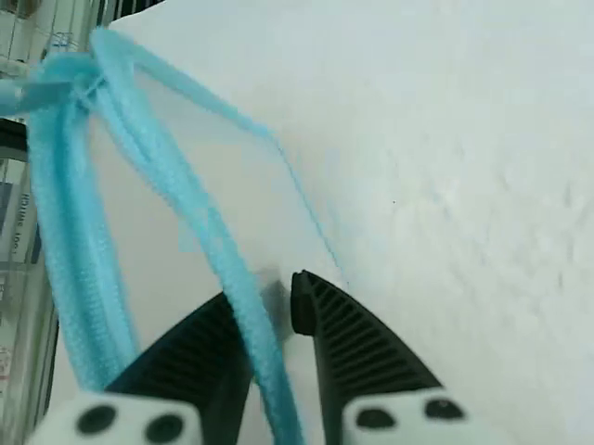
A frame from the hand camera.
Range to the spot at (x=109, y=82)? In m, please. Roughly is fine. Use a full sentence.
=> Looking through the camera, the spot at (x=109, y=82) is about 0.11 m away.
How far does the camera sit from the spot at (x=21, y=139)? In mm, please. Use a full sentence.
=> The z-distance from the camera to the spot at (x=21, y=139) is 580 mm.
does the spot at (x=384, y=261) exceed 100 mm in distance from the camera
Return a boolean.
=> true
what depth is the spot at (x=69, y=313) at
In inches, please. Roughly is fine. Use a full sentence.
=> The camera is separated from the spot at (x=69, y=313) by 4 in.
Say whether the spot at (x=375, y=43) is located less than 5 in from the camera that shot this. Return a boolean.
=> false
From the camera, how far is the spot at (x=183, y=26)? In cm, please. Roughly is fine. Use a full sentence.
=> The camera is separated from the spot at (x=183, y=26) by 49 cm.
